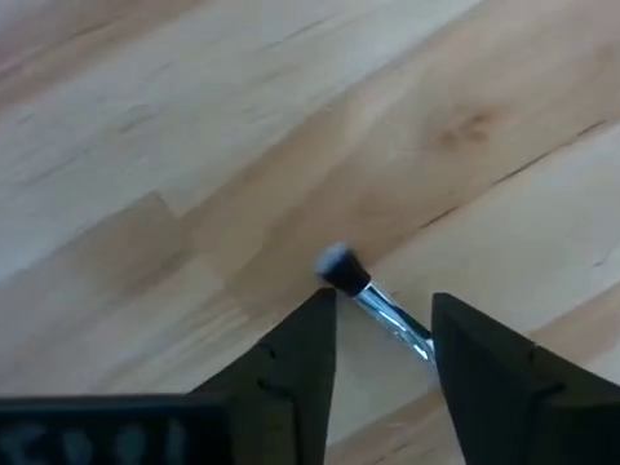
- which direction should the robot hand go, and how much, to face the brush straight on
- left 0.5 in and up 0.4 in
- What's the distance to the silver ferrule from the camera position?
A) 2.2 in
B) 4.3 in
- B)
